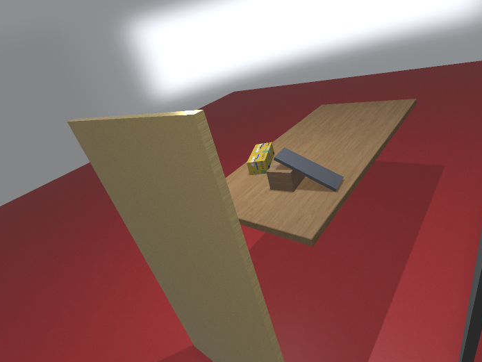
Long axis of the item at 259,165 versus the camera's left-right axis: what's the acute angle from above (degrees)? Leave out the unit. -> 75
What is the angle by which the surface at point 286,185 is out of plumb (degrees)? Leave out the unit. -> 0
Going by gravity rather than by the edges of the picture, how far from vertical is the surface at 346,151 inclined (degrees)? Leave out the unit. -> 90
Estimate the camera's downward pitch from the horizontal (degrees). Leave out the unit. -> 27
